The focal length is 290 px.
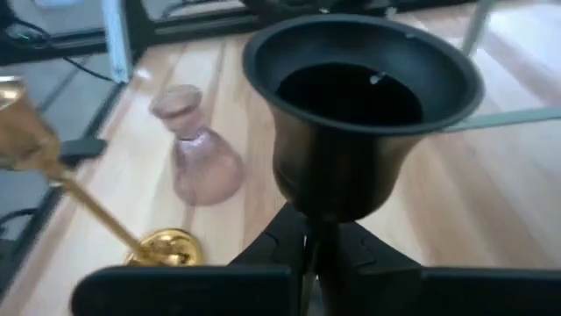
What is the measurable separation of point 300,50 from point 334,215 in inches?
1.71

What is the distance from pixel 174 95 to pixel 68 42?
0.451 meters

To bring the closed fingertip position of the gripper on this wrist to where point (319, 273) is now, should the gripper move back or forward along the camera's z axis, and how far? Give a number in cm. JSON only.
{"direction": "back", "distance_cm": 2.3}

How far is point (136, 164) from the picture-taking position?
30.4cm

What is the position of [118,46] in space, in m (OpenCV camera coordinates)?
(-0.246, -0.172, 0.427)

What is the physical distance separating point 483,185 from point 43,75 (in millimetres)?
645

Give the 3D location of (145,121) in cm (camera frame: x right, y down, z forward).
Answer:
(-17.1, -4.8, 35.5)

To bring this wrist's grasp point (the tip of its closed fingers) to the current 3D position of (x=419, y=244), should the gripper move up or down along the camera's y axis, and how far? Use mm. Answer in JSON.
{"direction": "down", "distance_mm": 43}

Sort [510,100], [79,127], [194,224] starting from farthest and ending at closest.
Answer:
[79,127] > [510,100] > [194,224]

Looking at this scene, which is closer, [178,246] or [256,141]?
[178,246]

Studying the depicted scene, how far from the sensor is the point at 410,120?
71 mm

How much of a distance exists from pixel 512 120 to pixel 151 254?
348mm

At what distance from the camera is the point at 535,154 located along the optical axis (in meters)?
0.249

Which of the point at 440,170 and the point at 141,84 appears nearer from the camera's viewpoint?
the point at 440,170

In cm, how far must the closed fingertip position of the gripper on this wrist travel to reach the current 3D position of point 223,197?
16.3

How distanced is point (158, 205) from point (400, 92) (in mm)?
245

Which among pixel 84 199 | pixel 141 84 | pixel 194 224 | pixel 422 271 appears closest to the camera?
pixel 422 271

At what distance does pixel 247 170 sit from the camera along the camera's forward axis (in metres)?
0.279

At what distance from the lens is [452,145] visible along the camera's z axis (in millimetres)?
268

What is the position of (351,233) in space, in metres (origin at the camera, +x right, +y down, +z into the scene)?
(0.018, 0.019, 0.073)

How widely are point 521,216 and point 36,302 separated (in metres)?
0.374

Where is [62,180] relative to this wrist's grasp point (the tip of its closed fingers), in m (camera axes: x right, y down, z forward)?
(-0.115, -0.009, 0.025)

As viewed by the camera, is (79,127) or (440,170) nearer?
(440,170)

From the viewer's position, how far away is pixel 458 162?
254 mm

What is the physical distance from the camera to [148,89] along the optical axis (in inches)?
15.97

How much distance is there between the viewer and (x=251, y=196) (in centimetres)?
25.8

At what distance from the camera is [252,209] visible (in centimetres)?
24.8
